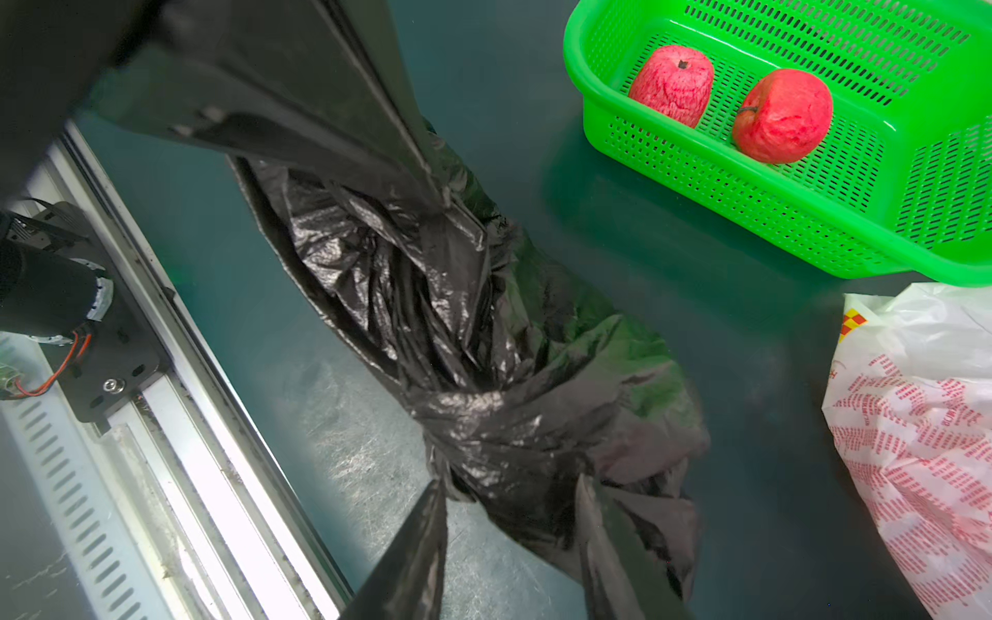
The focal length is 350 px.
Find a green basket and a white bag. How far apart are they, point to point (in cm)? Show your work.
Green basket: pixel (883, 205), depth ≈ 36.2 cm
White bag: pixel (907, 403), depth ≈ 25.0 cm
Offset across the image ≈ 19.6 cm
Depth offset = 36.2 - 25.0 = 11.2 cm
Straight-line distance = √(offset across the image² + depth offset²) = √(19.6² + 11.2²) = 22.6 cm
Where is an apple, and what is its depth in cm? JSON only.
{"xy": [787, 110], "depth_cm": 31.1}
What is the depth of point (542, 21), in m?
0.43
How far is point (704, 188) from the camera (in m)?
0.32
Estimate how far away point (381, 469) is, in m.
0.29
